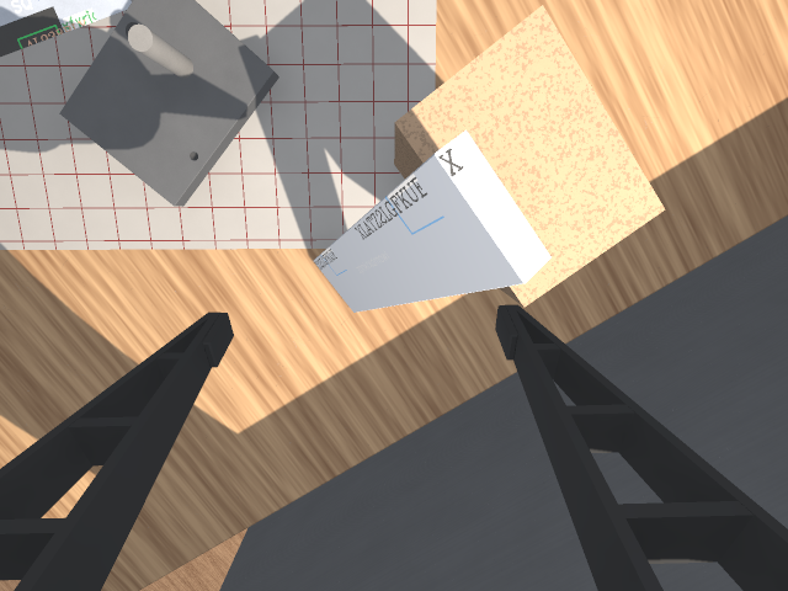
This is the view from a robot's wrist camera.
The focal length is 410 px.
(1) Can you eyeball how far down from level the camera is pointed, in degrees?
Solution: 78
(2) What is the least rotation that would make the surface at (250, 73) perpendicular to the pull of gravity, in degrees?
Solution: 0
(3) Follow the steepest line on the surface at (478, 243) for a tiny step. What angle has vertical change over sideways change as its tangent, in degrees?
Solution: 63
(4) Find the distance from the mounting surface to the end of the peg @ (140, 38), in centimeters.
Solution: 5.8
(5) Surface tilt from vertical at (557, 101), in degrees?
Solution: 90
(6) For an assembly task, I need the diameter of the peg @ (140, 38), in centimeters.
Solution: 1.7
